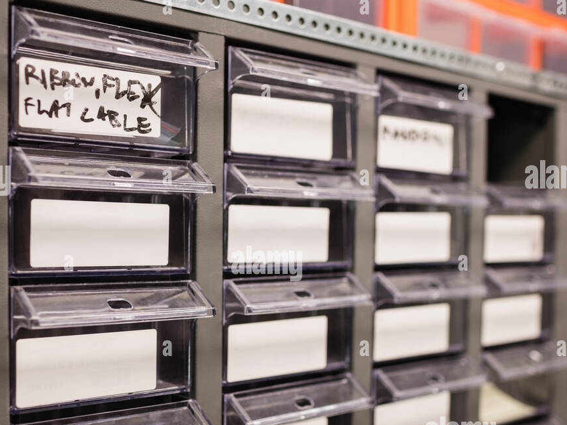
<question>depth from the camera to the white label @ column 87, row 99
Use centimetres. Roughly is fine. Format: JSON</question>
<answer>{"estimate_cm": 24}</answer>
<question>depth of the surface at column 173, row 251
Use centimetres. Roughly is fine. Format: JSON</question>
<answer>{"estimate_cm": 26}</answer>
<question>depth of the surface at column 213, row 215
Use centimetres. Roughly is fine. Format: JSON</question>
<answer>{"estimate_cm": 27}</answer>
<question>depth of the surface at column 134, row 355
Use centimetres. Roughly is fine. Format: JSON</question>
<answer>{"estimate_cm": 26}</answer>
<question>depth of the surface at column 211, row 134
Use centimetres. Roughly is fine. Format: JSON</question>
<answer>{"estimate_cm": 26}</answer>
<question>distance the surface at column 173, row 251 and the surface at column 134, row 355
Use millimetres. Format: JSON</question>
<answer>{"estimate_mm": 33}</answer>
